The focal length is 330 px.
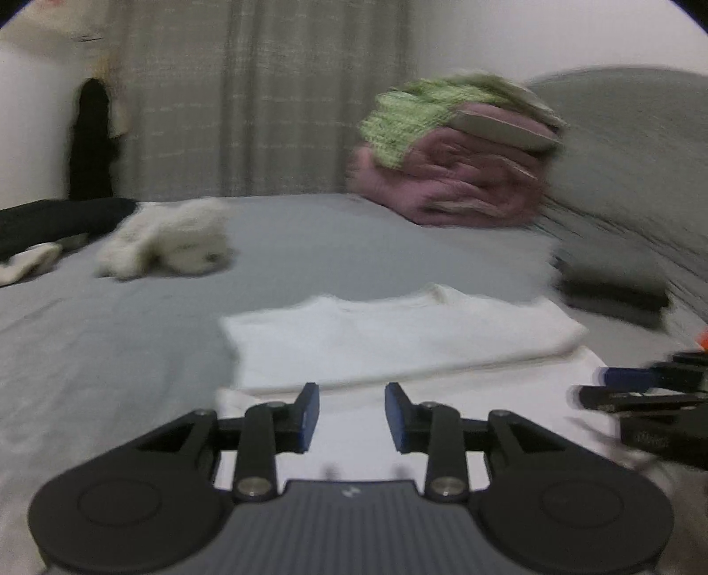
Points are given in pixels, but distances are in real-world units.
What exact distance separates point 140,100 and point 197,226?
222.3 cm

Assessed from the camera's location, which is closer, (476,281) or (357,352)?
(357,352)

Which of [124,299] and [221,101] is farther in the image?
[221,101]

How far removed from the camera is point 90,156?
1.566 m

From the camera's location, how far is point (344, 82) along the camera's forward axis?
6.419 ft

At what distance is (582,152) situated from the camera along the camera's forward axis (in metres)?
0.778

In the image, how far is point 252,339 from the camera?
0.284 m

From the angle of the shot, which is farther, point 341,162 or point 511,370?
point 341,162

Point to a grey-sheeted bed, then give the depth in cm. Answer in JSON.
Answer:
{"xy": [310, 248], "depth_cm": 62.1}

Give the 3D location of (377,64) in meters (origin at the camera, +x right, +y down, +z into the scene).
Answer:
(0.193, -1.809, 1.928)

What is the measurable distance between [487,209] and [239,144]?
1811 mm

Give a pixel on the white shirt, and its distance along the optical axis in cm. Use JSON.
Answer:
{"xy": [398, 341], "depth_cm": 30.9}

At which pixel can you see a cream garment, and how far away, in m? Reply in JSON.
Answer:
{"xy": [168, 243], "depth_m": 0.454}

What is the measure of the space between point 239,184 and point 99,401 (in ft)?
7.296

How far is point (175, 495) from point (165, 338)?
0.302 metres

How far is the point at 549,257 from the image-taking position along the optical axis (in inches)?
26.21

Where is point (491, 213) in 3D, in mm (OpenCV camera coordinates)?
(430, -299, 918)

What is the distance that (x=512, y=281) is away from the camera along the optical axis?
1.695ft

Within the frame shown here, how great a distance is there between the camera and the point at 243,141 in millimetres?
1987

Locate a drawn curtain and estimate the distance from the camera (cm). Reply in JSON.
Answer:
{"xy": [266, 89], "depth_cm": 186.2}

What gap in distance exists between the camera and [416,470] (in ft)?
0.602
